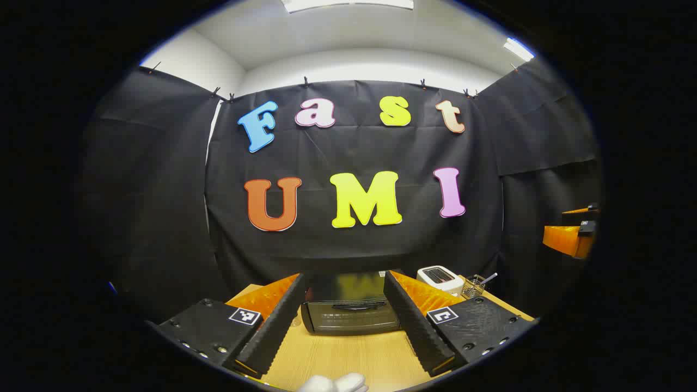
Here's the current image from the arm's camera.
* **the electric oven at <351, 316> camera distance (inches):** 14.3
* **3D distance between the electric oven at <351, 316> and pixel <364, 83> (inches):** 49.8
* **measured distance pixel <470, 134> to pixel <347, 232> (inches):** 38.3
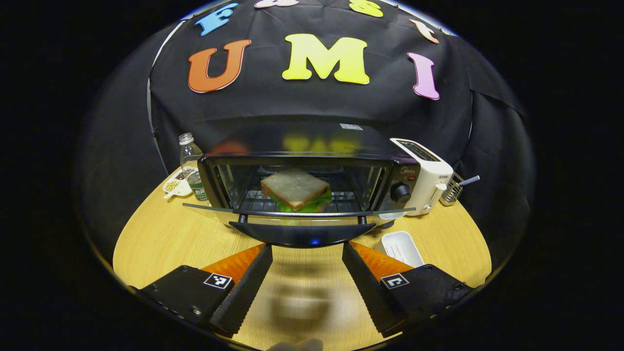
* **the white tray at <399, 246> camera distance (inches):** 9.3
* **3D distance between the black electric oven at <312, 144> and the sandwich at <295, 187> (inches):** 3.9
* **measured distance pixel <301, 171> to the white tray at <399, 246> (inches):** 10.4
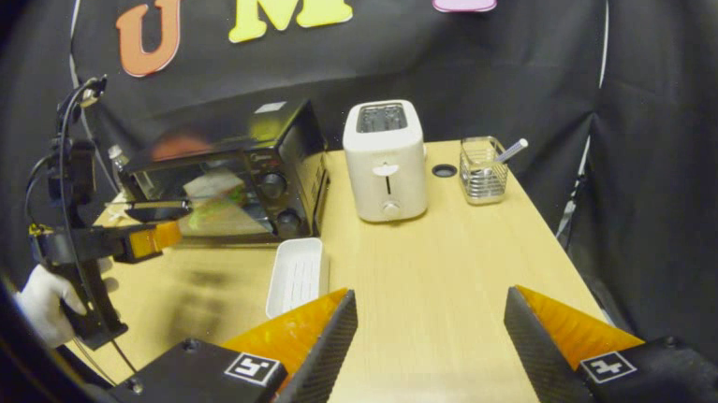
* **the oven at <238, 148> camera distance (inches):** 14.9
* **3D distance between the oven at <238, 148> and pixel <582, 79> (inches):** 33.4
* **measured distance pixel <168, 143> to pixel <241, 279> (inches):** 11.7
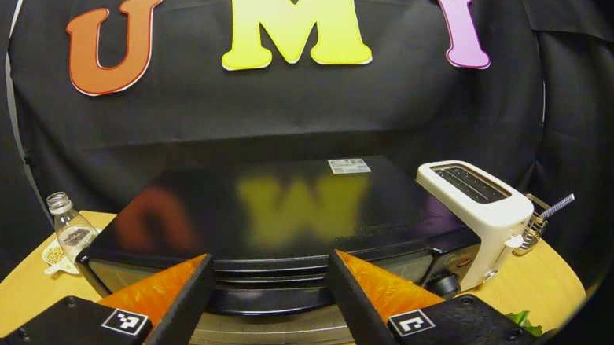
* **the glossy black electric oven at <279, 224> camera distance (inches):** 7.1
* **3D distance between the glossy black electric oven at <279, 224> and pixel <194, 220> (inches):** 2.7
* **measured distance pixel <255, 124> to pixel <406, 125> (inches):** 13.4
